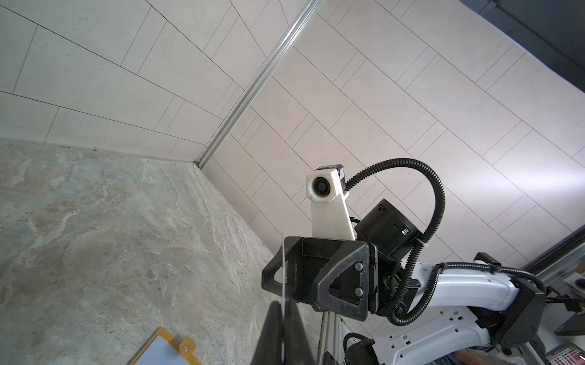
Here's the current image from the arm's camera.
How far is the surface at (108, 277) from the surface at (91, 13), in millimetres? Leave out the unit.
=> 418
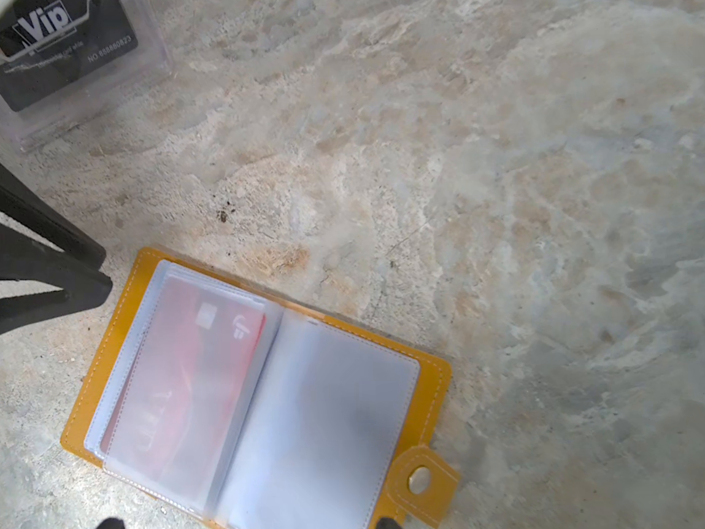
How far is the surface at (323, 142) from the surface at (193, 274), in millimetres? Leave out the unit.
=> 94
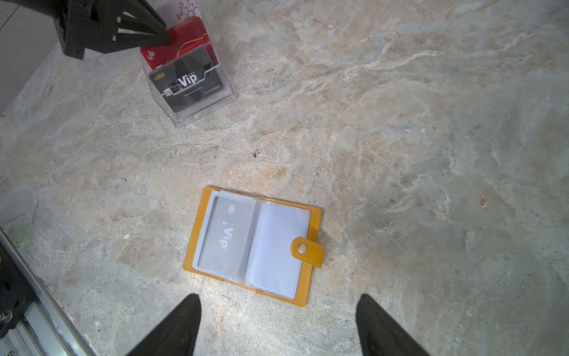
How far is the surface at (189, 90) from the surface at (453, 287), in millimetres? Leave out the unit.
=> 392
